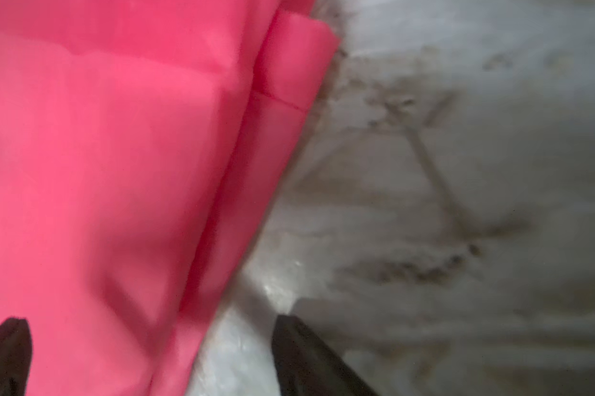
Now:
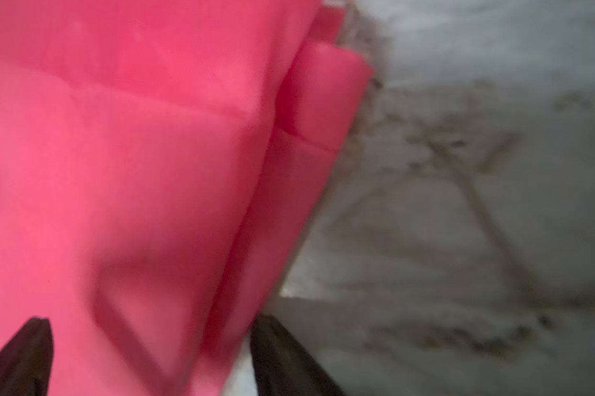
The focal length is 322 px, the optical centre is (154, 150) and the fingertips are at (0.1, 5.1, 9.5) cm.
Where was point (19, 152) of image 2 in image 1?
[20, 120]
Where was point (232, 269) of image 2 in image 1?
[213, 222]
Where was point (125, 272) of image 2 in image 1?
[117, 232]
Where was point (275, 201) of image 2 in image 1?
[252, 157]
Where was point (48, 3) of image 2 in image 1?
out of view
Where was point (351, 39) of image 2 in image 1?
[322, 15]
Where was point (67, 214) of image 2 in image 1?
[64, 173]
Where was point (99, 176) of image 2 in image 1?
[94, 135]
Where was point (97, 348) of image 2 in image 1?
[88, 310]
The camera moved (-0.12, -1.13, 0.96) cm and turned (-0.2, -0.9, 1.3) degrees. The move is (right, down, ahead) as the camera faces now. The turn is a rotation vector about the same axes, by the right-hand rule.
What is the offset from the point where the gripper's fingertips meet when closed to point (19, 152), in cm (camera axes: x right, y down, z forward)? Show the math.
Same point in image 1: (20, 120)
Lens distortion: small
Corrected for the turn = (20, 120) rotated by (0.2, 0.9, -1.3) degrees = (25, 122)
Disparity in y = 122 − 152 = -30 px
Pixels from centre = 122 − 150 = -28 px
Depth = (focal length × move down − pixels from centre × move ahead) / disparity = (322 × (-1.13) − (-28) × 0.96) / (-30) = (-363.86 − (-26.88)) / (-30) = -336.98 / (-30) = 11.2 cm
Right of the camera = (x − centre x) × depth / focal length = (19 − 154) × 11.2 / 322 = -4.7 cm
Down from the camera = (y − centre y) × depth / focal length = (152 − 150) × 11.2 / 322 = 0.1 cm
Offset = (right, down, depth) − fingertips = (-4.7, 0.1, 11.2) − (0.1, 5.1, 9.5) = (-4.8, -5.0, 1.7) cm
Is that point where the fingertips would close? no
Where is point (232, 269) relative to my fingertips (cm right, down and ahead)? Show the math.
Same point in image 1: (213, 222)
Lens distortion: small
Corrected for the turn = (213, 222) rotated by (0.2, 0.9, -1.3) degrees = (220, 220)
Disparity in y = 220 − 269 = -49 px
Pixels from centre = 220 − 150 = 70 px
Depth = (focal length × move down − pixels from centre × move ahead) / disparity = (322 × (-1.13) − 70 × 0.96) / (-49) = (-363.86 − 67.2) / (-49) = -431.06 / (-49) = 8.8 cm
Right of the camera ≈ 2.1 cm
Down from the camera ≈ 3.0 cm
Offset = (right, down, depth) − fingertips = (2.1, 3.0, 8.8) − (0.1, 5.1, 9.5) = (2.0, -2.1, -0.7) cm
Is that point where the fingertips would close? no
